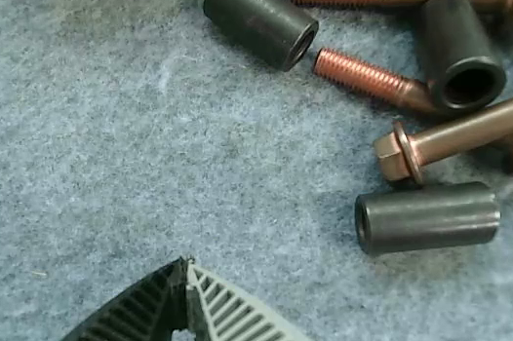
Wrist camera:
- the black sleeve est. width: 1.7 cm.
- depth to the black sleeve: 11.9 cm.
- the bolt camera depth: 12.2 cm.
